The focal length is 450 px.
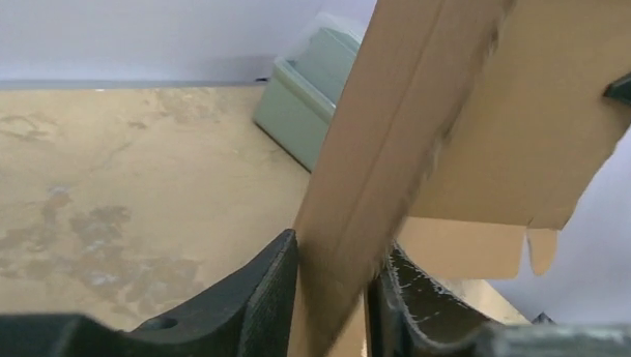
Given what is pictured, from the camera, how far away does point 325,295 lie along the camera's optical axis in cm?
13.2

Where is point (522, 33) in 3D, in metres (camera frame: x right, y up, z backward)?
(0.154, 0.108, -0.312)

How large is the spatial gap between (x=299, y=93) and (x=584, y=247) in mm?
586

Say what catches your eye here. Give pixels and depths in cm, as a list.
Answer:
- cardboard panel [410, 114]: 11.6 cm

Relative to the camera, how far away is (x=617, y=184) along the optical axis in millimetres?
730

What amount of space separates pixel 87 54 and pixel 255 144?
251 mm

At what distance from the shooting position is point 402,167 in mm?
113

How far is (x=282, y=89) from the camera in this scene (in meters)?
0.699

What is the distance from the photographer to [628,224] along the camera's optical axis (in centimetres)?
73.5

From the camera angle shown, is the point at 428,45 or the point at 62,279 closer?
the point at 428,45

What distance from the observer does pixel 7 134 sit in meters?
0.442

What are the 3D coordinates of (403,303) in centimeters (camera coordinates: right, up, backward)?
(1.7, -2.4, -8.4)

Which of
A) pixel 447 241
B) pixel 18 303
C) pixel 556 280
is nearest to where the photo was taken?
pixel 18 303

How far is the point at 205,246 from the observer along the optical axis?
47.8 centimetres

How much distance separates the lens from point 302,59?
68.9 centimetres

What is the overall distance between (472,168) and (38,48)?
1.608 ft

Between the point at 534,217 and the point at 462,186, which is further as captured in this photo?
the point at 534,217

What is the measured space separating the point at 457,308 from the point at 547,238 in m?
0.463
